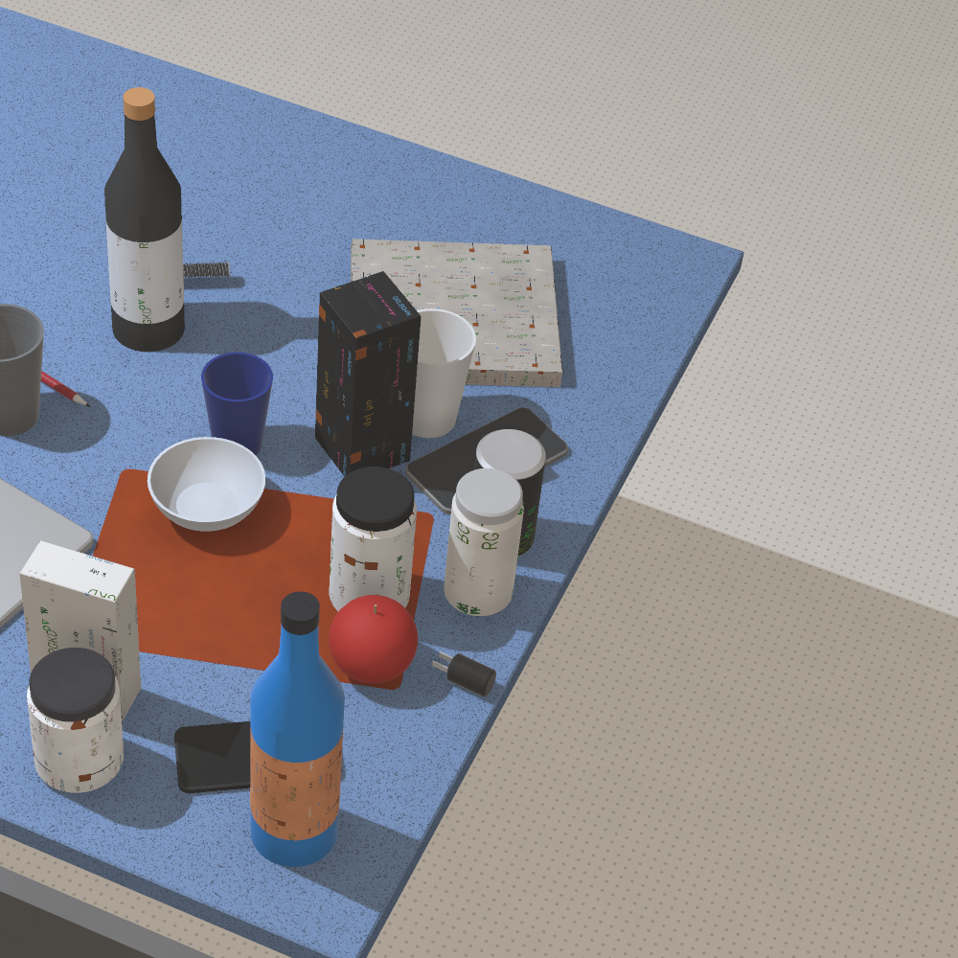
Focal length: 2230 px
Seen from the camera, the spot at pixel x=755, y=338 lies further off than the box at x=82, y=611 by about 1.9 meters.
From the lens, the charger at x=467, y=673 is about 2.0 meters away.
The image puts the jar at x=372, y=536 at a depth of 2.0 meters.
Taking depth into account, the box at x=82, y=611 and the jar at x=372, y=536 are 0.3 meters apart.
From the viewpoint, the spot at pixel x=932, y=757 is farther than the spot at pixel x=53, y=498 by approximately 1.0 meters.
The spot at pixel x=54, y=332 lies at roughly 2.3 meters from the camera.
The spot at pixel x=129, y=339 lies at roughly 2.3 meters from the camera.
